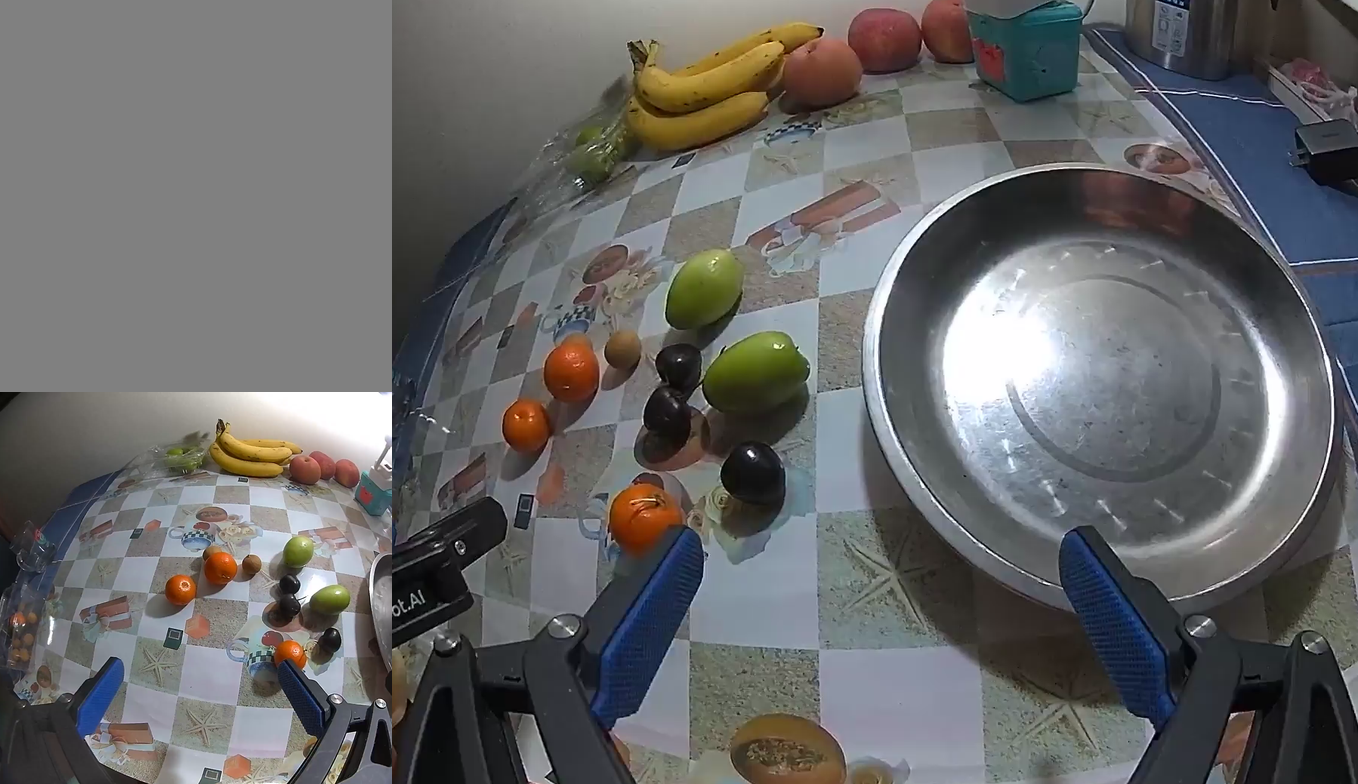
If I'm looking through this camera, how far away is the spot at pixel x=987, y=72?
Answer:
Roughly 0.328 m.
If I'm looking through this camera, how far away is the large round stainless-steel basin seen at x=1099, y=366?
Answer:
Roughly 0.206 m.
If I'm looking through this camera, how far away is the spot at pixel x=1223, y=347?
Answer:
Roughly 0.193 m.
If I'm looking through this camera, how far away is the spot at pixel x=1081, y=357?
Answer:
Roughly 0.211 m.
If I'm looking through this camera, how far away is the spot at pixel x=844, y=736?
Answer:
Roughly 0.153 m.
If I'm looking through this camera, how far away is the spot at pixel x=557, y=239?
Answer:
Roughly 0.390 m.
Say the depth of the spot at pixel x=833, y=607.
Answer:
Roughly 0.183 m.
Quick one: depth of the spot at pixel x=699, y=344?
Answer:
Roughly 0.270 m.
